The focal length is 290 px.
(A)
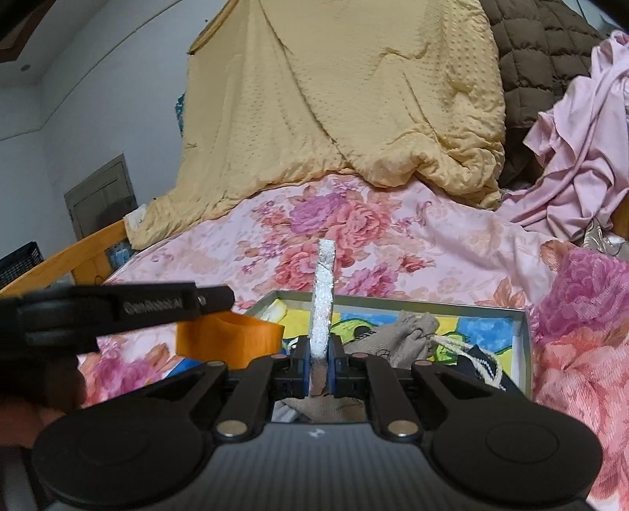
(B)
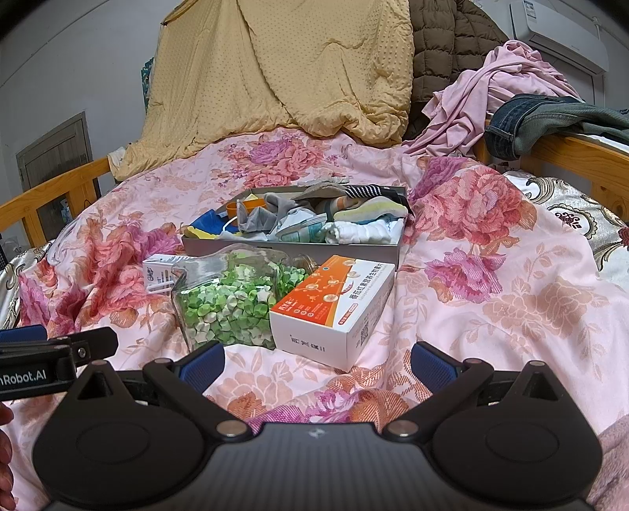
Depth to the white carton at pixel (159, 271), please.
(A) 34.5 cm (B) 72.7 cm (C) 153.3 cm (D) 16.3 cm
A

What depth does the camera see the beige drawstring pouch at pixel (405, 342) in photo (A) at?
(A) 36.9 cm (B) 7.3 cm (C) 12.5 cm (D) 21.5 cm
D

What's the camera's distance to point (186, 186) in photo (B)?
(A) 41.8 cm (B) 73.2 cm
B

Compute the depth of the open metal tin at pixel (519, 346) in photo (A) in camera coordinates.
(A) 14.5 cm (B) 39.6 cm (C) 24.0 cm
C

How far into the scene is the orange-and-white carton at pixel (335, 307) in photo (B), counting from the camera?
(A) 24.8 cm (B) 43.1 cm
A

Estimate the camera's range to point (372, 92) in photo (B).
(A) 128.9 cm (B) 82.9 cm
B

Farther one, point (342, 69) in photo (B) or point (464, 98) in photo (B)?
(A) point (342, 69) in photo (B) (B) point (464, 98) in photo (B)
A

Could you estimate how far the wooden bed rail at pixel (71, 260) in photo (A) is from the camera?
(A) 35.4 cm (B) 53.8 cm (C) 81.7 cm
B

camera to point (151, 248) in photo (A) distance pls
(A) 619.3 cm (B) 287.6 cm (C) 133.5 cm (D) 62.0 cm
D

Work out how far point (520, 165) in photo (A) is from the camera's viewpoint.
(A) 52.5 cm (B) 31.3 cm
A

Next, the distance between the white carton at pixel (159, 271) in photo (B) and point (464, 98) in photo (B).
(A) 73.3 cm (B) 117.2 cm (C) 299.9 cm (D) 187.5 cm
A

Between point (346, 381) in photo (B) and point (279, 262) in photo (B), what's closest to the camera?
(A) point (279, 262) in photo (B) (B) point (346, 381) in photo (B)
B

